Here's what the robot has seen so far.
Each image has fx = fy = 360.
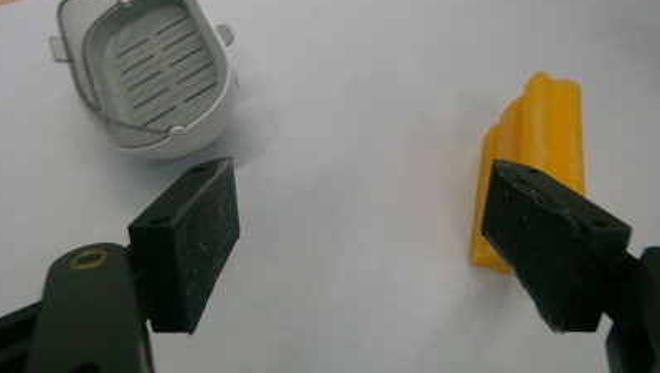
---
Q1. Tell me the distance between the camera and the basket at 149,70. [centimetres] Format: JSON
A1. {"result_cm": 23.9}

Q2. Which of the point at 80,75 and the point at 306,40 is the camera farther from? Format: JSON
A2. {"result": "point at 306,40"}

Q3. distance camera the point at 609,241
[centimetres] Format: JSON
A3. {"result_cm": 6.8}

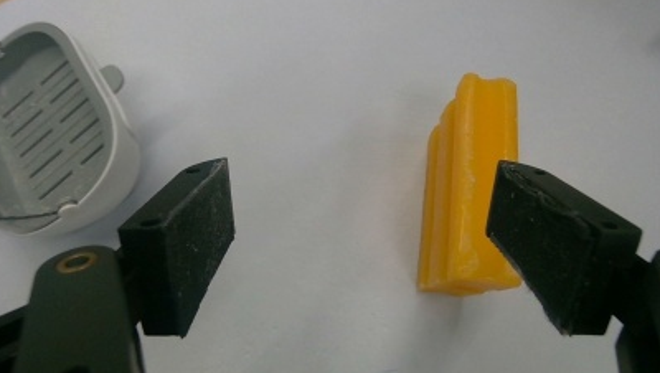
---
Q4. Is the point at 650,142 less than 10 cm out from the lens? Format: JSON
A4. {"result": false}

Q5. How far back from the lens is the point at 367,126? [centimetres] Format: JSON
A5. {"result_cm": 25.1}

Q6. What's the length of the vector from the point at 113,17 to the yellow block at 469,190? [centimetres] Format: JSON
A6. {"result_cm": 29.9}

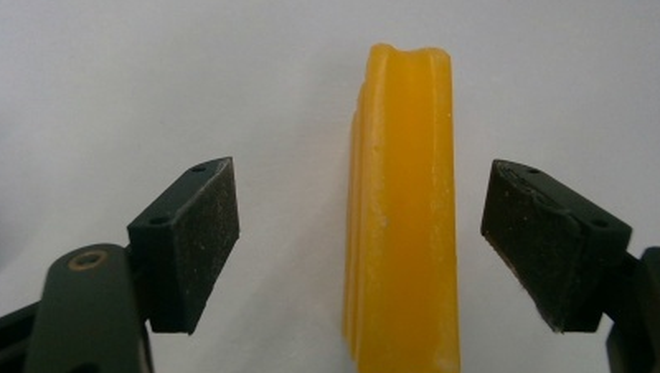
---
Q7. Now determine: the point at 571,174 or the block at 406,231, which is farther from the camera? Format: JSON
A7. {"result": "point at 571,174"}

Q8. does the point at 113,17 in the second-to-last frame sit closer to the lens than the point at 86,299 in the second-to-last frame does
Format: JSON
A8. {"result": false}

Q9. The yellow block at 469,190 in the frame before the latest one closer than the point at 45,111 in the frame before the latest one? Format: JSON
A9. {"result": true}

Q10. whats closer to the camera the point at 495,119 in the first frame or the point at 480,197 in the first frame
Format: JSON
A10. {"result": "point at 480,197 in the first frame"}

